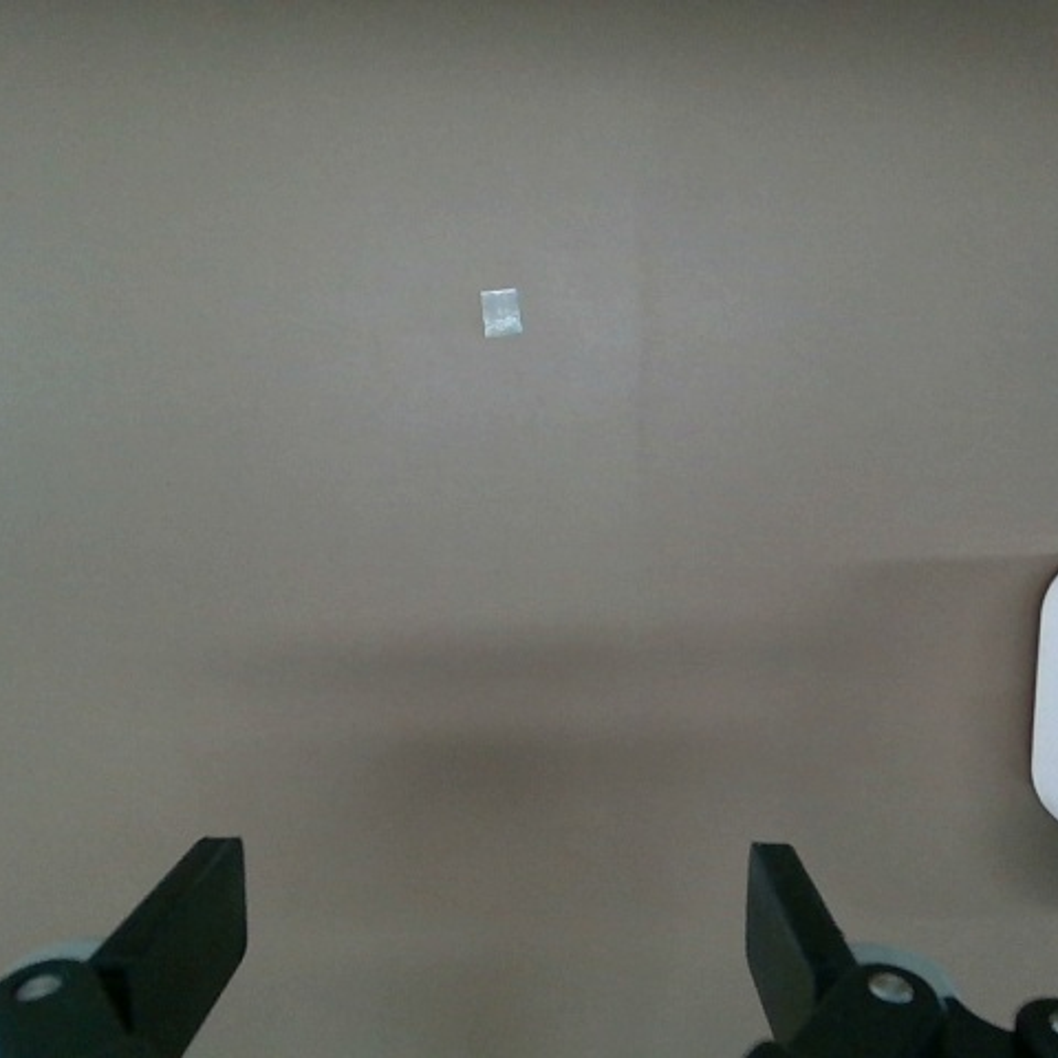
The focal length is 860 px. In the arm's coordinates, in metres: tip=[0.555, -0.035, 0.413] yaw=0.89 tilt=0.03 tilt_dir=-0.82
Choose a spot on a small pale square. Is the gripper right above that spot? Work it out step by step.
Small pale square: at (499, 316)
Where the gripper would land: (541, 556)
Gap right in the picture ≈ -0.024 m
Gap up in the picture ≈ 0.160 m
Picture right, in the arm's axes = (cos(yaw), sin(yaw)) = (cos(0.89), sin(0.89)) = (0.629, 0.777)
Picture up, in the arm's axes = (-sin(yaw), cos(yaw)) = (-0.777, 0.629)
Move = gap right · picture right + gap up · picture up = -0.024 · (0.629, 0.777) + 0.160 · (-0.777, 0.629) = (-0.139, 0.082) m
Goal = tip + move = (0.555, -0.035) + (-0.139, 0.082) = (0.416, 0.047) m
Distance to move = √((-0.139)² + 0.082²) = 0.161 m
Lined up (within 0.02 m)? 0.161 ≥ 0.02, so no
